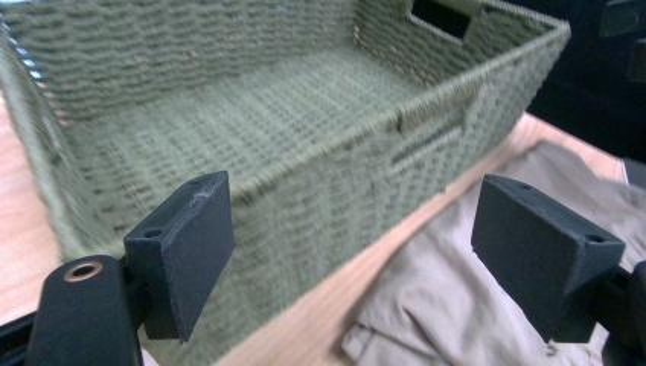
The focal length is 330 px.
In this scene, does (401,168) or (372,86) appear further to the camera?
(372,86)

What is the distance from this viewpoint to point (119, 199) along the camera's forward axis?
254 millimetres

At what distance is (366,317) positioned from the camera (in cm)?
19.0

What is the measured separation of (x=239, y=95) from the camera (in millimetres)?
367

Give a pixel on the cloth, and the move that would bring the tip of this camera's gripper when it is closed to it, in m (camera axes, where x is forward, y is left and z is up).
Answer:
(457,290), offset (0.083, -0.071, -0.056)

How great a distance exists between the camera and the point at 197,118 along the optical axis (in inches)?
13.05

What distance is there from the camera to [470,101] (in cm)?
22.0

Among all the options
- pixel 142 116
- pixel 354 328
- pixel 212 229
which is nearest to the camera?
pixel 212 229

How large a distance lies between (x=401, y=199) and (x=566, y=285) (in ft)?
0.569

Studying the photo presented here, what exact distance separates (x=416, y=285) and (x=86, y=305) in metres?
0.175

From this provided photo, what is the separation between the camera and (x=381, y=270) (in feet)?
0.780

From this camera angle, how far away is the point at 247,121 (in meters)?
0.336

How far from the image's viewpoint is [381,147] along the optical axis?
175 mm

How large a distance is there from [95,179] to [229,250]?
0.233 metres

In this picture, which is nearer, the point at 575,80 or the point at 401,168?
the point at 401,168

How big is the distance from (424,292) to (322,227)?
0.236 feet

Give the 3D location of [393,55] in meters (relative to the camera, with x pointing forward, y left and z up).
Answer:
(0.432, -0.092, 0.167)

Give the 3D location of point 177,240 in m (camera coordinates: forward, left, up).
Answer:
(0.067, 0.030, -0.012)
